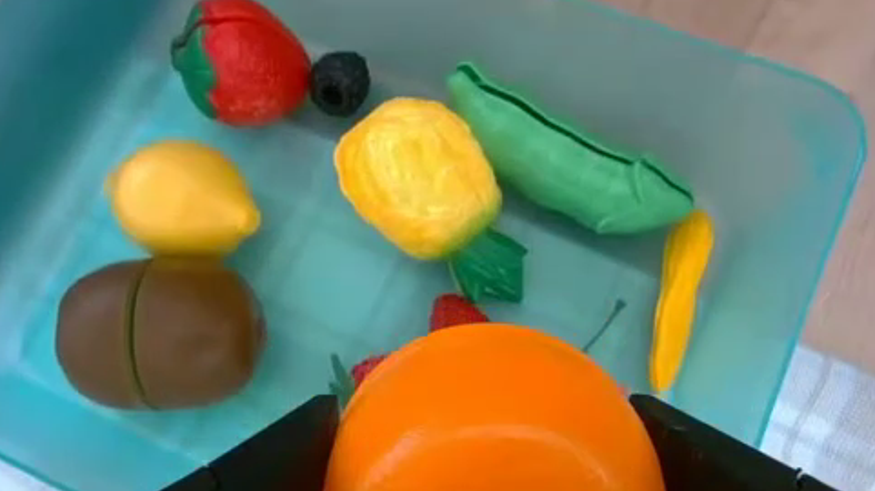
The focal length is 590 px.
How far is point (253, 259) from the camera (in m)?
0.228
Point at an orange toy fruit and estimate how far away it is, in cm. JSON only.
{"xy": [492, 482], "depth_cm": 6.9}
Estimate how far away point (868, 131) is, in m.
0.233
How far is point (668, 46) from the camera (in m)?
0.243
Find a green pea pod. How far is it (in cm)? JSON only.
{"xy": [572, 150], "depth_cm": 20.0}
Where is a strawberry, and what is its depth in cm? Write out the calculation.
Position in the image: (241, 60)
Opposite edges: (197, 106), (280, 22)
Size in the image = √((280 - 197)² + (106 - 22)²) = 118 px
Actual size ≈ 4.3 cm
Depth = focal length × actual size / size in the image = 590 × 4.3 / 118 = 21.5 cm
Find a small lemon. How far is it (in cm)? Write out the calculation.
Position in the image: (181, 195)
Opposite edges: (111, 197), (250, 197)
Size in the image = 250 - 111 = 139 px
Actual size ≈ 4.3 cm
Depth = focal length × actual size / size in the image = 590 × 4.3 / 139 = 18.3 cm
